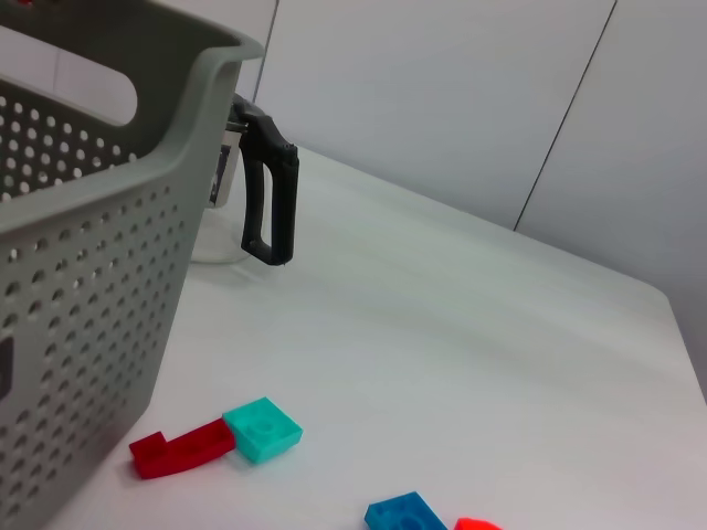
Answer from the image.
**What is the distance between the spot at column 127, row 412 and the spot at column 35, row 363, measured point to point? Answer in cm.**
10.4

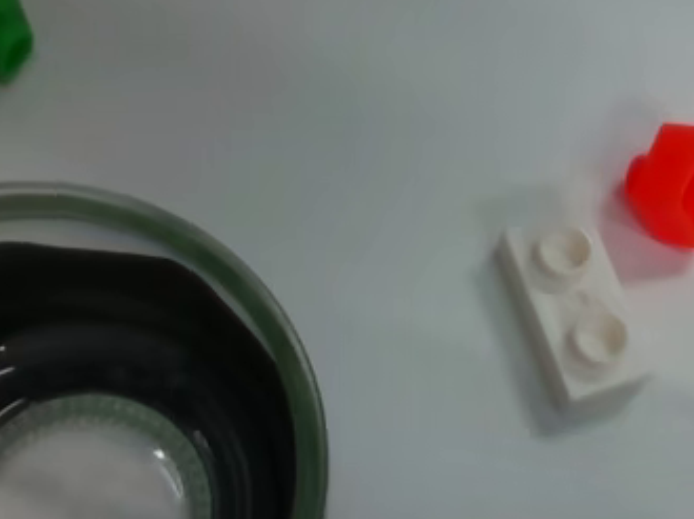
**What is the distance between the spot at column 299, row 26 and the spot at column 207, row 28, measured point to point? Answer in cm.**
1.7

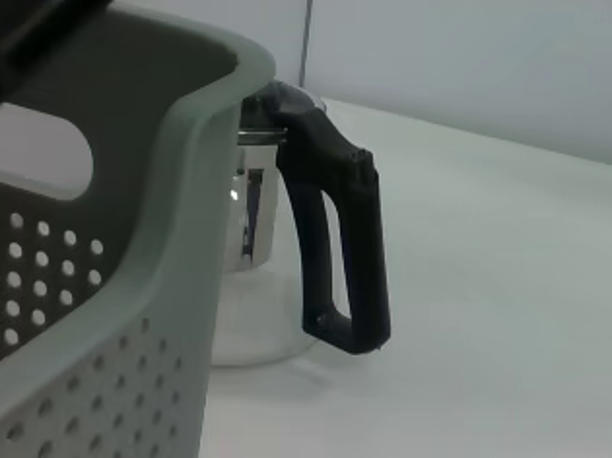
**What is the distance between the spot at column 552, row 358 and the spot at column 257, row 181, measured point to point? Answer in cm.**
17.9

